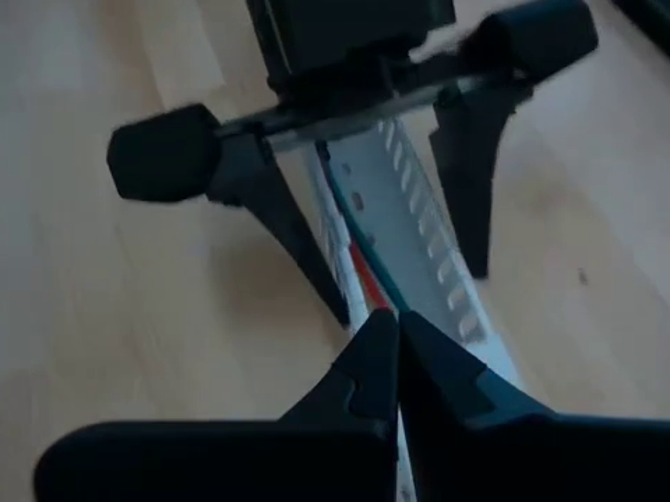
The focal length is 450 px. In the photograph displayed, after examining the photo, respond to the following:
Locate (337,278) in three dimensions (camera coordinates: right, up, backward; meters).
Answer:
(0.001, -0.012, -0.197)

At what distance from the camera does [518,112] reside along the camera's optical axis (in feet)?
0.963

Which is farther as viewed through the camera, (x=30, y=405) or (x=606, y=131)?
(x=606, y=131)

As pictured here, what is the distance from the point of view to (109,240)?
0.825ft

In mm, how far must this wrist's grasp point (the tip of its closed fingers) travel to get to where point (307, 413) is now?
51

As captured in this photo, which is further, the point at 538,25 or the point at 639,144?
the point at 639,144

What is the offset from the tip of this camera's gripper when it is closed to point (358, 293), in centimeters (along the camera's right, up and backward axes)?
(-0.5, 0.2, -8.2)

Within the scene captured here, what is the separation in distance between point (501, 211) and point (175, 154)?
0.590ft

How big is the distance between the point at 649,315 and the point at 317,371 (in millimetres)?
173

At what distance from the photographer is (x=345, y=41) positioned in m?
0.153

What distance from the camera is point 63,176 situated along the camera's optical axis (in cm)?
27.1

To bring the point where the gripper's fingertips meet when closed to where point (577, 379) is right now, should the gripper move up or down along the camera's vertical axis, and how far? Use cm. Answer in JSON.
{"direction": "down", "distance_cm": 4.3}

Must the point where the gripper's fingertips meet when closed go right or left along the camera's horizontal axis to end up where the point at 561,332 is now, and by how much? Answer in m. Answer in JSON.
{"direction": "right", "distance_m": 0.099}

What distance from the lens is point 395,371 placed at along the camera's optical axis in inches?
2.96

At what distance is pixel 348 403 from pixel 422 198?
0.184m

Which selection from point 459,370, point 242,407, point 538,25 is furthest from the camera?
point 242,407

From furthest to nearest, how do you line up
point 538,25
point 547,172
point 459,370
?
point 547,172
point 538,25
point 459,370

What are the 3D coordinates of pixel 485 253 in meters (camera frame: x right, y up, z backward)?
(0.066, -0.001, -0.200)

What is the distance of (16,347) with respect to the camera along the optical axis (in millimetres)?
224

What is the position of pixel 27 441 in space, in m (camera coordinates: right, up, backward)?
(-0.136, -0.084, -0.205)

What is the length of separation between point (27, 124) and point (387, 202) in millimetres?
229

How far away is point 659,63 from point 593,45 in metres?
0.205

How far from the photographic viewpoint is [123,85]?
11.99 inches

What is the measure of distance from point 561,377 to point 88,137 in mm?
299

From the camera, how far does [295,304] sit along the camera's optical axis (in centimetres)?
23.5

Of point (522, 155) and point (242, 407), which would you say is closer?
point (242, 407)

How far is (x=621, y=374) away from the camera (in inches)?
8.51
